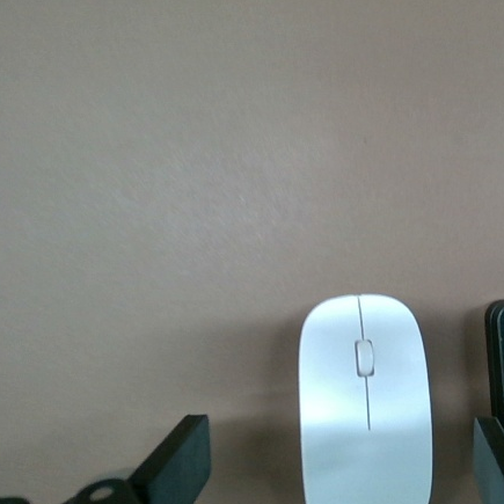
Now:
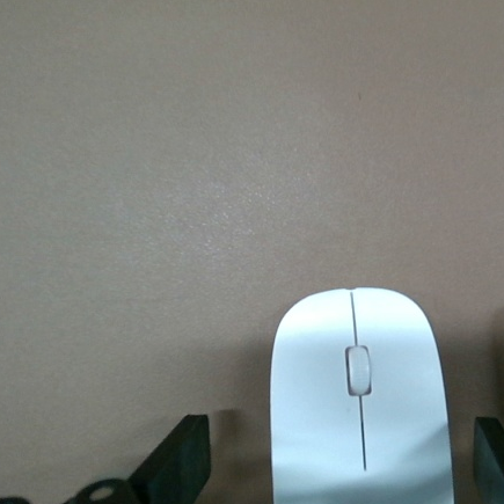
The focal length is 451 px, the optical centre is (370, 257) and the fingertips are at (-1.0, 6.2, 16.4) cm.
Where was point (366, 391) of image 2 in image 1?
[370, 373]
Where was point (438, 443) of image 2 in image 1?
[422, 409]
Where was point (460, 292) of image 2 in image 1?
[440, 297]
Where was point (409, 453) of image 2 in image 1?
[402, 417]
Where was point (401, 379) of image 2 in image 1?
[396, 364]
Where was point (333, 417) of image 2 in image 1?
[345, 391]
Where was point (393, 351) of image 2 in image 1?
[391, 344]
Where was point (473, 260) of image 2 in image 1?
[451, 272]
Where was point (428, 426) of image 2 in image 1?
[415, 397]
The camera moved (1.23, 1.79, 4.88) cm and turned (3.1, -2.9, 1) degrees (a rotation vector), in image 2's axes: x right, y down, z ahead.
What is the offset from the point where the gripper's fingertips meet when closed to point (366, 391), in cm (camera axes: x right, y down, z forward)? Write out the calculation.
Same point in image 1: (370, 373)
Lens distortion: small
Corrected for the turn = (370, 373) rotated by (-3.1, 2.9, -1) degrees = (395, 399)
Parallax in x = 395 - 366 = 29 px
Pixels from centre = 395 - 370 = 25 px
Depth = (focal length * move right - pixels from centre * move ahead) / parallax = (451 * 1.23 - 25 * 4.88) / 29 = (554.73 - 122) / 29 = 432.73 / 29 = 14.9 cm
Right of the camera = (x - centre x) * depth / focal length = (366 - 370) * 14.9 / 451 = -0.1 cm
Down from the camera = (y - centre y) * depth / focal length = (391 - 257) * 14.9 / 451 = 4.4 cm
Offset = (right, down, depth) - fingertips = (-0.1, 4.4, 14.9) - (-1.0, 6.2, 16.4) = (0.9, -1.8, -1.5) cm
Between the fingers? no
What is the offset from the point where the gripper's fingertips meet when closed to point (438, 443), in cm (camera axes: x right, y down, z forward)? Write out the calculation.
Same point in image 1: (422, 409)
Lens distortion: small
Corrected for the turn = (422, 409) rotated by (-3.1, 2.9, -1) degrees = (450, 437)
Parallax in x = 450 - 438 = 12 px
Pixels from centre = 450 - 370 = 80 px
Depth = (focal length * move right - pixels from centre * move ahead) / parallax = (451 * 1.23 - 80 * 4.88) / 12 = (554.73 - 390.4) / 12 = 164.33 / 12 = 13.7 cm
Right of the camera = (x - centre x) * depth / focal length = (438 - 370) * 13.7 / 451 = 2.1 cm
Down from the camera = (y - centre y) * depth / focal length = (443 - 257) * 13.7 / 451 = 5.7 cm
Offset = (right, down, depth) - fingertips = (2.1, 5.7, 13.7) - (-1.0, 6.2, 16.4) = (3.1, -0.5, -2.7) cm
Between the fingers? maybe
